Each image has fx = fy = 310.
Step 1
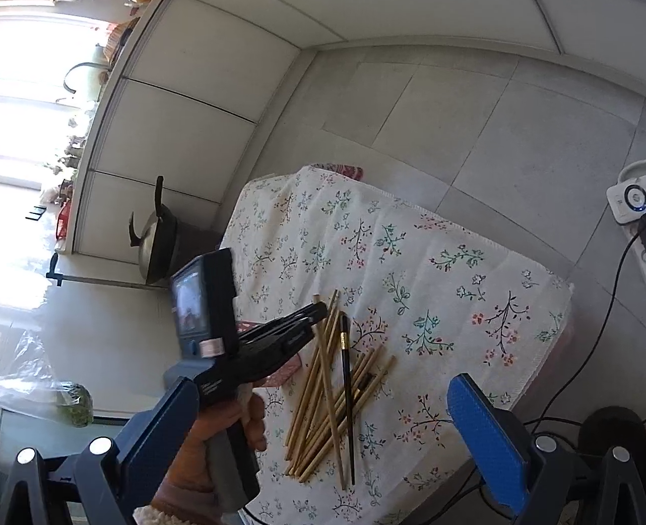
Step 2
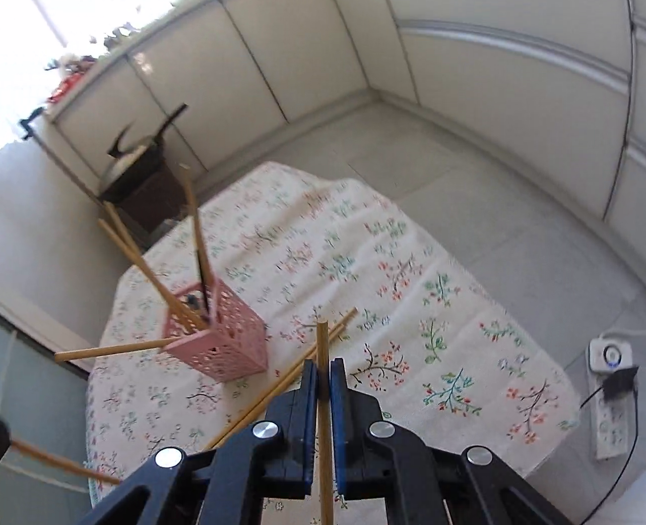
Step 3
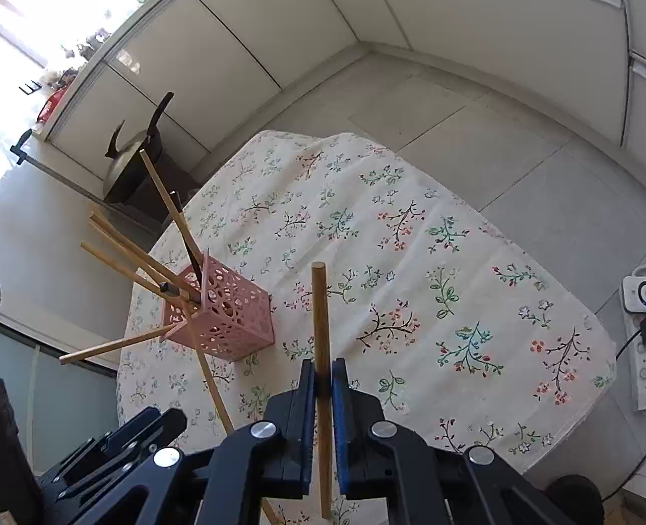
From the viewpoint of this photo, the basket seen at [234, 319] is 29 centimeters away.
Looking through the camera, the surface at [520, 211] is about 51 centimeters away.
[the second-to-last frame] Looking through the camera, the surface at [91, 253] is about 84 centimeters away.
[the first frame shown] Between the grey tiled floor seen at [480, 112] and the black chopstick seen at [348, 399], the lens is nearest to the black chopstick.
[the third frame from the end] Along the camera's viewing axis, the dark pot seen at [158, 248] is 103 centimeters out.
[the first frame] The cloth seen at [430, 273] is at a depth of 29 centimeters.
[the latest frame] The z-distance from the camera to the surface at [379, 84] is 98 centimeters.
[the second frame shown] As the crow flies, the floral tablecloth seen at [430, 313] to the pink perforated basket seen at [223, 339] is 20 centimeters.
